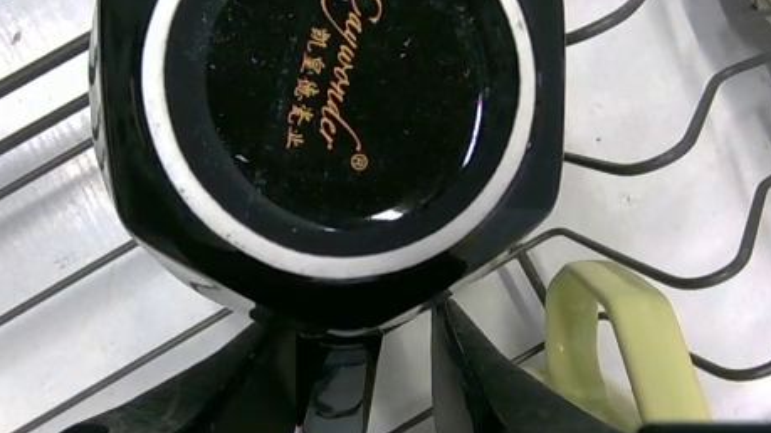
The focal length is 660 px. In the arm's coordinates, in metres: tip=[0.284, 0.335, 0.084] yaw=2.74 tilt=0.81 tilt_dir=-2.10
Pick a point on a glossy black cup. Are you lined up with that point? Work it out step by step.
Glossy black cup: pixel (326, 71)
Where the gripper would land if lowered vertically: (367, 313)
Error right in the image: about -0.010 m
Error up in the image: about 0.044 m
Image right, in the arm's axes = (cos(yaw), sin(yaw)) = (cos(2.74), sin(2.74)) = (-0.920, 0.391)
Image up, in the arm's axes = (-sin(yaw), cos(yaw)) = (-0.391, -0.920)
Move = error right * image right + error up * image up = -0.010 * (-0.920, 0.391) + 0.044 * (-0.391, -0.920) = (-0.008, -0.044) m
New position = tip + move = (0.284, 0.335) + (-0.008, -0.044) = (0.276, 0.291) m
Length of the move = sqrt((-0.008)^2 + (-0.044)^2) = 0.045 m
Lined up (within 0.02 m)? 0.045 >= 0.02, so no
